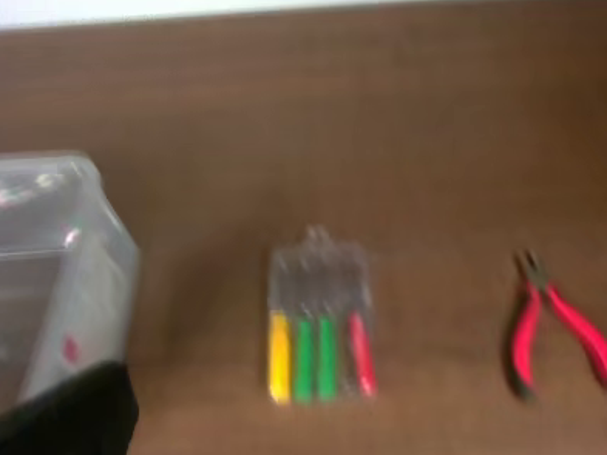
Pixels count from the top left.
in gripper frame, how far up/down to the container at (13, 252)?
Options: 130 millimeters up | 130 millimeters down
130 millimeters down
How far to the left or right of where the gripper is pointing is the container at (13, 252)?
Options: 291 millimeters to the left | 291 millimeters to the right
291 millimeters to the left
